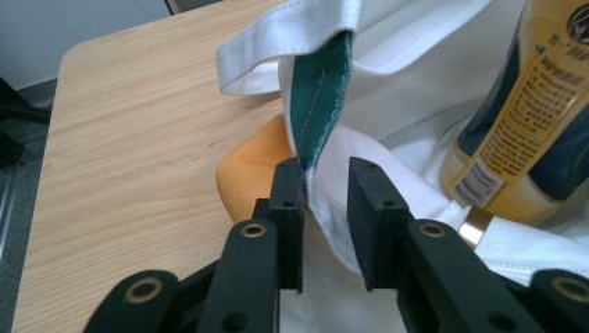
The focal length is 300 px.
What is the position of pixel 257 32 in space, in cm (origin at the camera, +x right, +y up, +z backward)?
(-1.7, 6.0, -13.4)

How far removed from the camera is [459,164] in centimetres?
15.7

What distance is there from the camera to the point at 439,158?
0.181 metres

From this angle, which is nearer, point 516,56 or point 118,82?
point 516,56

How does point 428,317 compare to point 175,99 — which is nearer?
point 428,317

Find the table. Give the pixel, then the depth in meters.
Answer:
(140,139), 0.234 meters

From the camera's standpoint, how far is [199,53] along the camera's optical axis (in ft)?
0.954

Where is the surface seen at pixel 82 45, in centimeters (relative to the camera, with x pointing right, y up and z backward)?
(-23.0, 13.2, -32.4)

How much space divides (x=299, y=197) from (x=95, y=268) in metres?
0.165

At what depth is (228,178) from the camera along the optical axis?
13.1 centimetres

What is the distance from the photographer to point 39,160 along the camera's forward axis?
1.076 m

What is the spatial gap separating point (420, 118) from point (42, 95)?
1.557 meters

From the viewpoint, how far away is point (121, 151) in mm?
230

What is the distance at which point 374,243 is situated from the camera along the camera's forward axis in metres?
0.076

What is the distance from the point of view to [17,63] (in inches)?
44.70

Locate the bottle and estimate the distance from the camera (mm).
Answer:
(528,117), 111 mm

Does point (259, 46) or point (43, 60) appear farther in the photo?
point (43, 60)

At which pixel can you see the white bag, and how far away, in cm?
(418, 125), 19.5 cm

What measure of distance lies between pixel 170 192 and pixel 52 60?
137.0 cm

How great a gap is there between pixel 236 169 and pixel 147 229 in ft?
0.319
